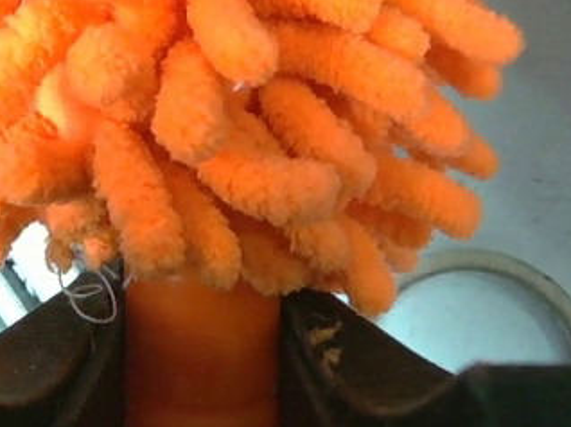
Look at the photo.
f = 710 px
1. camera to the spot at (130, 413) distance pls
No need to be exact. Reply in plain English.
In this image, the depth of the spot at (130, 413) is roughly 10 cm.
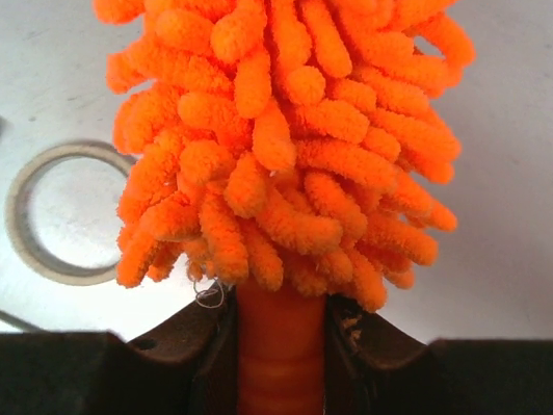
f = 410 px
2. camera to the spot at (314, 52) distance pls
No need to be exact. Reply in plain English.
In this image, the depth of the spot at (314, 52) is roughly 9 cm.
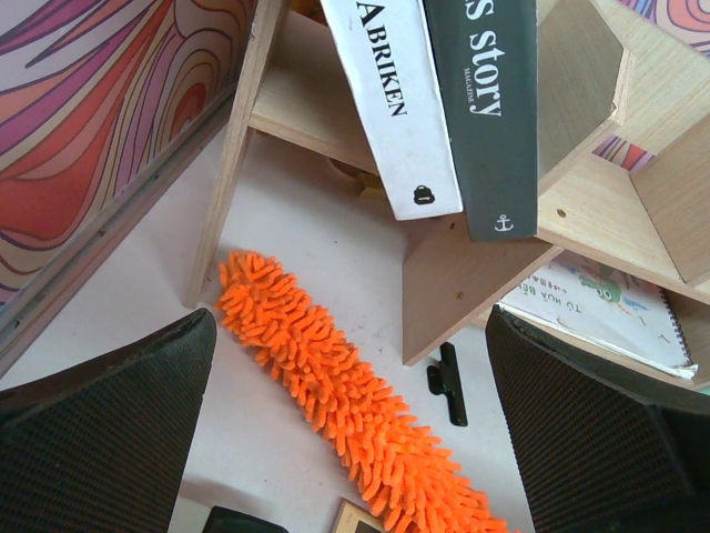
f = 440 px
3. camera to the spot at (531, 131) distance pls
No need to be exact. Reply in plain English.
In this image, the depth of the spot at (531, 131) is roughly 20 cm.
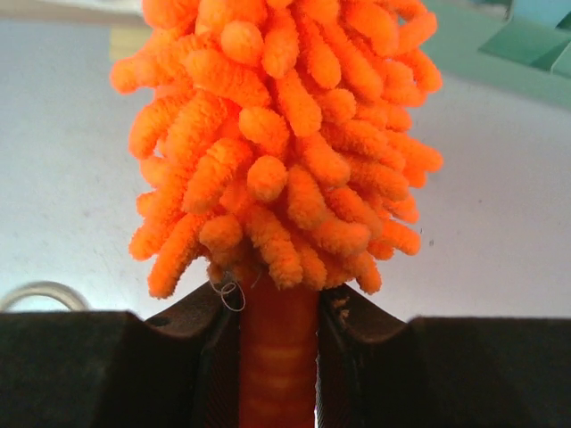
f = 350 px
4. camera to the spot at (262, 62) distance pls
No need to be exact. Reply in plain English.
In this image, the depth of the spot at (262, 62) is roughly 8 cm.
